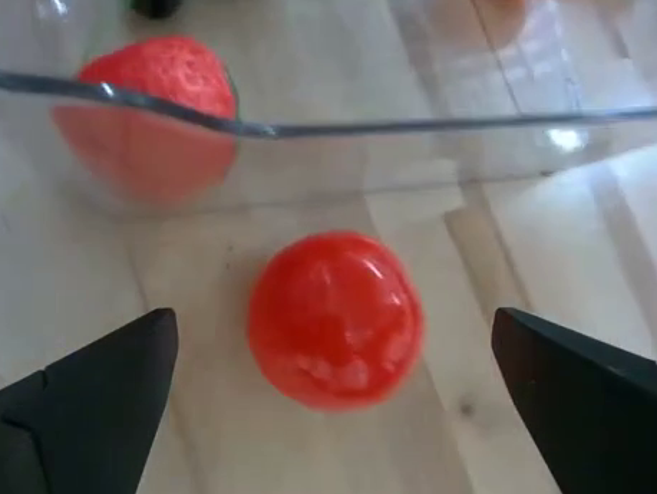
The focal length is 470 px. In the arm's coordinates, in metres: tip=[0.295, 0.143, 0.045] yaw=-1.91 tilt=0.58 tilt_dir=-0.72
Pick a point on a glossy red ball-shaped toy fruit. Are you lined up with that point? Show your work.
Glossy red ball-shaped toy fruit: at (337, 319)
Where the gripper would land: (324, 328)
Offset right in the picture: about 0.004 m
Offset up in the picture: about 0.001 m
Picture right, in the arm's axes = (cos(yaw), sin(yaw)) = (cos(-1.91), sin(-1.91)) = (-0.333, -0.943)
Picture up, in the arm's axes = (-sin(yaw), cos(yaw)) = (0.943, -0.333)
Move = offset right * picture right + offset up * picture up = 0.004 * (-0.333, -0.943) + 0.001 * (0.943, -0.333) = (0.000, -0.004) m
Goal = tip + move = (0.295, 0.143) + (0.000, -0.004) = (0.295, 0.139) m
Distance to move = sqrt(0.000^2 + (-0.004)^2) = 0.004 m
Lined up (within 0.02 m)? 0.004 < 0.02, so yes
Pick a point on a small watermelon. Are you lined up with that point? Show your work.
Small watermelon: at (158, 157)
Where the gripper would land: (324, 328)
Offset right in the picture: about -0.047 m
Offset up in the picture: about 0.045 m
Picture right, in the arm's axes = (cos(yaw), sin(yaw)) = (cos(-1.91), sin(-1.91)) = (-0.333, -0.943)
Picture up, in the arm's axes = (-sin(yaw), cos(yaw)) = (0.943, -0.333)
Move = offset right * picture right + offset up * picture up = -0.047 * (-0.333, -0.943) + 0.045 * (0.943, -0.333) = (0.058, 0.029) m
Goal = tip + move = (0.295, 0.143) + (0.058, 0.029) = (0.353, 0.172) m
Distance to move = sqrt(0.058^2 + 0.029^2) = 0.065 m
Lined up (within 0.02 m)? 0.065 >= 0.02, so no
